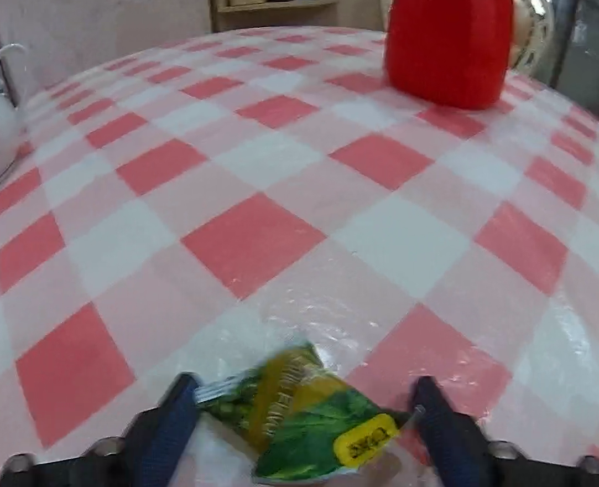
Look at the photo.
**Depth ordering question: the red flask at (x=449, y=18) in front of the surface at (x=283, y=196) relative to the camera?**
no

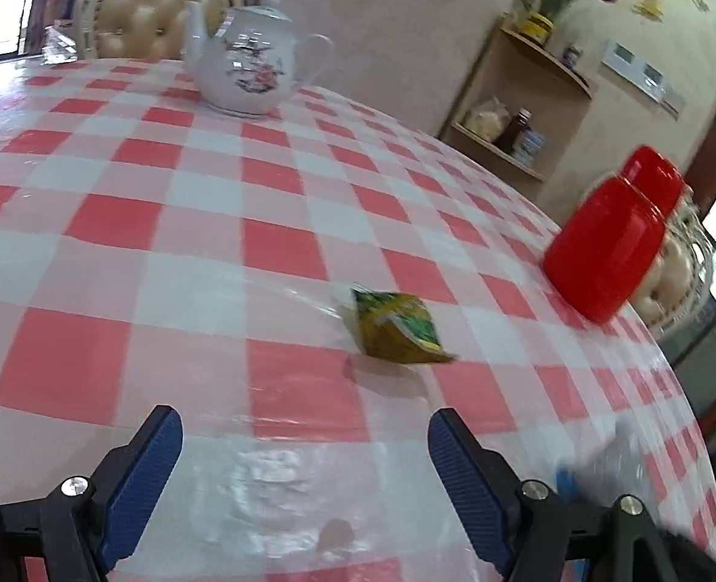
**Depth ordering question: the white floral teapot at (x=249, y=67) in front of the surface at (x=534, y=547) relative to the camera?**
no

